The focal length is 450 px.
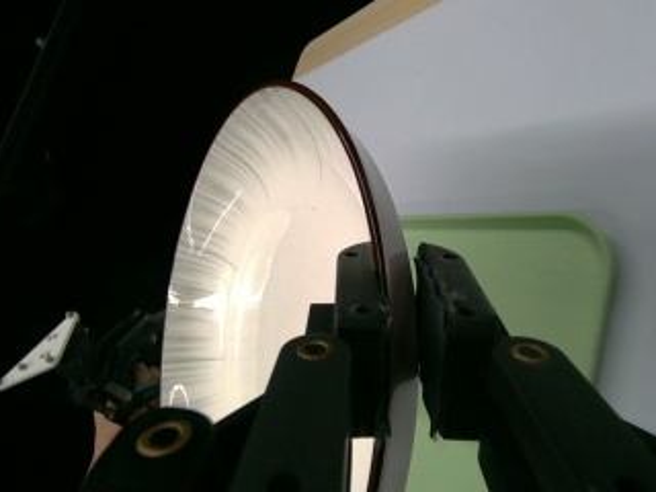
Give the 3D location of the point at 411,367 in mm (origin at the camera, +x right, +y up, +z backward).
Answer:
(16, -24, -85)

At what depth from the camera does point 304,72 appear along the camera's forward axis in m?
0.617

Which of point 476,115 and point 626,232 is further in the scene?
point 476,115

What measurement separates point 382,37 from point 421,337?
458 mm

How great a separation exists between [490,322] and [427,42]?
1.301 feet

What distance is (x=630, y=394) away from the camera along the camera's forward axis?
197 millimetres

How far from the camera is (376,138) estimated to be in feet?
1.407

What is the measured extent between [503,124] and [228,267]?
8.66 inches

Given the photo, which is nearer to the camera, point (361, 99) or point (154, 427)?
point (154, 427)

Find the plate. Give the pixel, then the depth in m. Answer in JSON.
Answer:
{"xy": [257, 269], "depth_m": 0.189}

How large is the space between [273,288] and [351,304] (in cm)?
10.7

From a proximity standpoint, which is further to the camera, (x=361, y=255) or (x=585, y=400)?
(x=361, y=255)

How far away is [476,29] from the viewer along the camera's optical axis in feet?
1.172

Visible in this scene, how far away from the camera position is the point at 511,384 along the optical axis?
2.32 inches

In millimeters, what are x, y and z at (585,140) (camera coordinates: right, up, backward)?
(151, 62, -253)

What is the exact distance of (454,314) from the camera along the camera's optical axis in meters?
0.071

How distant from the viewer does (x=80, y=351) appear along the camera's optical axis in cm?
48.3

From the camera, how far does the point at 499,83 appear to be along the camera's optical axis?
1.051ft
